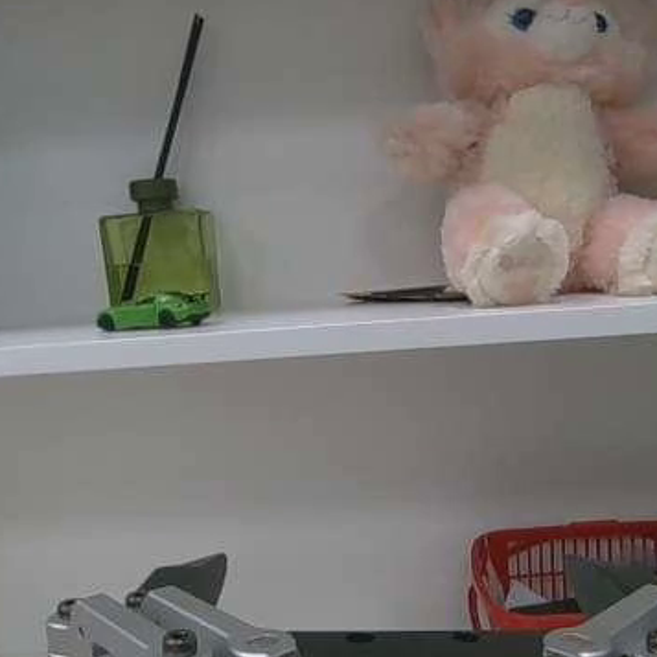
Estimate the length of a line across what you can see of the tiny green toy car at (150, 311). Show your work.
Physical span ~ 7.7 cm
Edge pixels: (99, 315), (211, 307)
Span in the image = sqrt((211 - 99)**2 + (315 - 307)**2) = 112 px
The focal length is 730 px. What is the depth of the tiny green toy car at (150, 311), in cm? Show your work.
Distance from the camera = focal length * physical span / span in the image = 730 * 7.7 / 112 = 50.2 cm
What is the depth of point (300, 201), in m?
0.651
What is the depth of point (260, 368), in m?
0.682
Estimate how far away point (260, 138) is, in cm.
64.1
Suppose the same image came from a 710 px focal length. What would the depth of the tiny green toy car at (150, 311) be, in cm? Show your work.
Distance from the camera = focal length * physical span / span in the image = 710 * 7.7 / 112 = 48.8 cm
